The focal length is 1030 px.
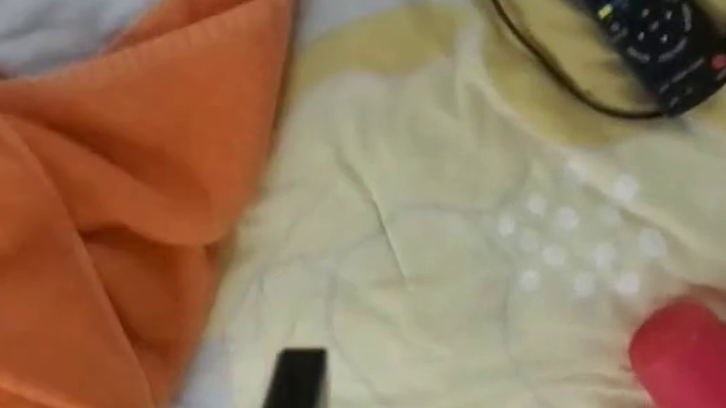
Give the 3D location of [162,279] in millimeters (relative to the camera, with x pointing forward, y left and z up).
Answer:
(598, 115, -44)

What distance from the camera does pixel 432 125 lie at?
1.985 feet

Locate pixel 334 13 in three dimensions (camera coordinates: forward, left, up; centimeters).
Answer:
(58.8, 1.6, 10.6)

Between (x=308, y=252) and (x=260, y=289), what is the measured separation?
37mm

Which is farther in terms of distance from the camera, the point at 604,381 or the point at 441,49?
the point at 604,381

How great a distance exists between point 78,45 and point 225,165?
0.106 metres

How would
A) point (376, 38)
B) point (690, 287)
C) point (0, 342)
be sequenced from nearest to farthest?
point (0, 342), point (376, 38), point (690, 287)

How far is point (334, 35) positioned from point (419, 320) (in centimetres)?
18.1

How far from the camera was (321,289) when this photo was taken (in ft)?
2.066

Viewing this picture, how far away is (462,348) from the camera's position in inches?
25.39

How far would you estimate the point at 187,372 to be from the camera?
64.2cm

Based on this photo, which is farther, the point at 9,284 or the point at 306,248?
the point at 306,248

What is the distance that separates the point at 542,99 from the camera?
1.972 ft

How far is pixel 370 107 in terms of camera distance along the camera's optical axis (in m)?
0.599

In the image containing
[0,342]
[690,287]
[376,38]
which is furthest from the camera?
[690,287]

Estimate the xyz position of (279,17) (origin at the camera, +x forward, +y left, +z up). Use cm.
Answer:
(56.6, 4.5, 10.0)

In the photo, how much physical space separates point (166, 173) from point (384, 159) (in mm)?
125

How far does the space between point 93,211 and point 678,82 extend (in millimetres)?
333

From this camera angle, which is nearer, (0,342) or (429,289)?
(0,342)

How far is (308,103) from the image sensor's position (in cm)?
60.0

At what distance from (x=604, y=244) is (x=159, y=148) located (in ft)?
0.886

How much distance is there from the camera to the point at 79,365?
555 millimetres

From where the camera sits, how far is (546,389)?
0.656 metres
